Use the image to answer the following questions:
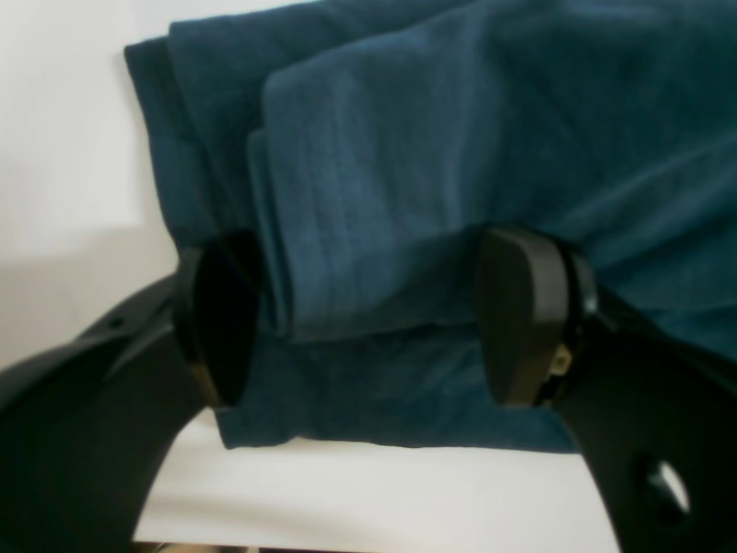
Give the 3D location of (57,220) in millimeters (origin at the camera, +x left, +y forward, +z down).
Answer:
(103, 141, -19)

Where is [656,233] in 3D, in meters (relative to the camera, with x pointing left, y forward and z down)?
(-0.067, 0.094, -0.010)

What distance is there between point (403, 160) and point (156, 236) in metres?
0.09

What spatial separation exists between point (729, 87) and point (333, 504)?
168mm

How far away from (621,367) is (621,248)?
3.8 centimetres

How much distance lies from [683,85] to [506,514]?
0.14m

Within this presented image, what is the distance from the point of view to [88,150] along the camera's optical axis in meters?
0.13

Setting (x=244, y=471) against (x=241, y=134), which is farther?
(x=244, y=471)

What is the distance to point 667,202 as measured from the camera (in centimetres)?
9.1

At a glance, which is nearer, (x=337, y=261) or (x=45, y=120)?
(x=337, y=261)

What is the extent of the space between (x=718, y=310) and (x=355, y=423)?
0.330ft

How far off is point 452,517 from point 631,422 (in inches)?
3.94

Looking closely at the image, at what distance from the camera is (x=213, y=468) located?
162 millimetres

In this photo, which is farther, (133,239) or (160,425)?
(133,239)

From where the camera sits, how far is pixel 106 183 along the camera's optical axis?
132 mm

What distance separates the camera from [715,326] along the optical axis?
105 millimetres

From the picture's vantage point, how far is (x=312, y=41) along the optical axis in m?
0.10

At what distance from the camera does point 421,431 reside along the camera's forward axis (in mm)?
119

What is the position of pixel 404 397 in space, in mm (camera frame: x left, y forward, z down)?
(-10, 116, 34)

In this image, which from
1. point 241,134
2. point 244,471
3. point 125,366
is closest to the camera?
point 125,366

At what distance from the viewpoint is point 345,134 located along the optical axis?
0.09 meters

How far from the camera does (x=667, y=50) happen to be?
3.23 inches

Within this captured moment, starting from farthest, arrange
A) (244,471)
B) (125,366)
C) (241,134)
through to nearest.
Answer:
(244,471) > (241,134) > (125,366)
